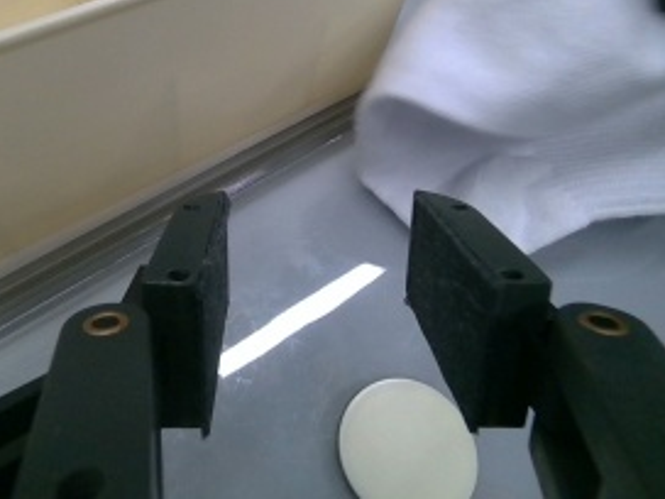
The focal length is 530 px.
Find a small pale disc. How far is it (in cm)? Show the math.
Location: (409, 446)
Endpoints: (338, 439), (473, 439)
Size in pixels = 473 - 338 = 135 px
Real size ≈ 3.5 cm
Distance from the camera = focal length × real size / size in pixels = 530 × 3.5 / 135 = 13.7 cm
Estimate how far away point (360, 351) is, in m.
0.154
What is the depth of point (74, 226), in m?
0.164
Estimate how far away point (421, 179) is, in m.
0.177
